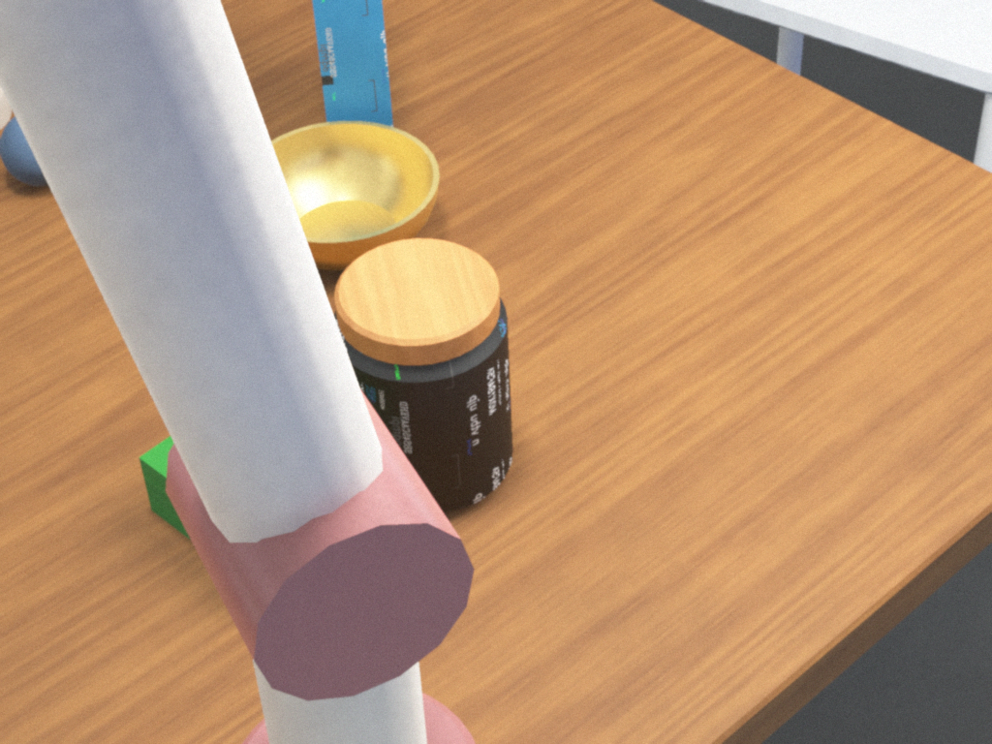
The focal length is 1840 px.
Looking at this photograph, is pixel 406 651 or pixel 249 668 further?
pixel 249 668

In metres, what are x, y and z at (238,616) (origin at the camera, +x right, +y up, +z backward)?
(-0.079, -0.075, -0.567)

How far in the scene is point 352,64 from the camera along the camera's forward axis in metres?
0.986

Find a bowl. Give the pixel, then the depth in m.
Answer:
[356, 187], 1.009 m

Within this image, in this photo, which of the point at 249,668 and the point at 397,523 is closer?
the point at 397,523

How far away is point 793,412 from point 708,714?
0.185 metres

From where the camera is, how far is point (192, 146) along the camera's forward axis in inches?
17.75

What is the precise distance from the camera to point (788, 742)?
157.3 cm

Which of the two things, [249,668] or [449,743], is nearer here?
[449,743]

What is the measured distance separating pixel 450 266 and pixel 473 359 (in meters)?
0.046

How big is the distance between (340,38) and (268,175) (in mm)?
510

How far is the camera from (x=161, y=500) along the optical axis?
833mm

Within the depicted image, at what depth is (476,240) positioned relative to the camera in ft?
3.232

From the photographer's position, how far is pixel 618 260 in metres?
0.969

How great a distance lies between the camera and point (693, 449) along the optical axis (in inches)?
34.04

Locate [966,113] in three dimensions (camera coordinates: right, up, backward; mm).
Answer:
(574, 315, -2239)

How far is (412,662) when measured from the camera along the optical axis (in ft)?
1.962

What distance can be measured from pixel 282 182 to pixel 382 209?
506mm
